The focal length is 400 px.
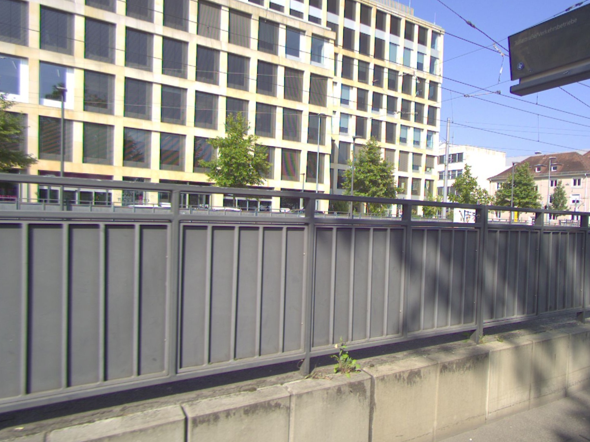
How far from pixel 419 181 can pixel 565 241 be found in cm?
4047

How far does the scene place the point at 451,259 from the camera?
2.71 meters

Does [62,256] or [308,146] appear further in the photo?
[308,146]

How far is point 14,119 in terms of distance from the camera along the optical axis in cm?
2382

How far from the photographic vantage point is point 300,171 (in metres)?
39.8

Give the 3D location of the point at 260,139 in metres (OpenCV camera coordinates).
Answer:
(-3.13, -7.19, 37.51)

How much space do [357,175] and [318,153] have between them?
26.2 feet

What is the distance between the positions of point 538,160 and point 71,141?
79184 mm

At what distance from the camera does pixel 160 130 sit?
111ft

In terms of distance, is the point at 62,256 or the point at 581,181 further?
the point at 581,181

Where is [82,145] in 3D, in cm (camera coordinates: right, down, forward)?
(-1589, -545, 3124)

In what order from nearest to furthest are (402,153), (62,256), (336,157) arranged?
(62,256) → (336,157) → (402,153)

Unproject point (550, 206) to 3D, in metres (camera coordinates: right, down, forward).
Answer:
(33.16, -1.82, 50.10)

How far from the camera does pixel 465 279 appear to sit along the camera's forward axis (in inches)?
109

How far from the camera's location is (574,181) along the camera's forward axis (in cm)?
6922

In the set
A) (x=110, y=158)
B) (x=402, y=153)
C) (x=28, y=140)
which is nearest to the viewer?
(x=28, y=140)

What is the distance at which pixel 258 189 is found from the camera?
3809 centimetres

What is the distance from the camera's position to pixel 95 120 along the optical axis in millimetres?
31618

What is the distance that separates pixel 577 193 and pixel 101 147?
246ft

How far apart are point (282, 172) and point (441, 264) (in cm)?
3679

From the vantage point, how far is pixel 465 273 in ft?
9.05

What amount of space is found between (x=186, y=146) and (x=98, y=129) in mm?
6432

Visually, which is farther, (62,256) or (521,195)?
(521,195)
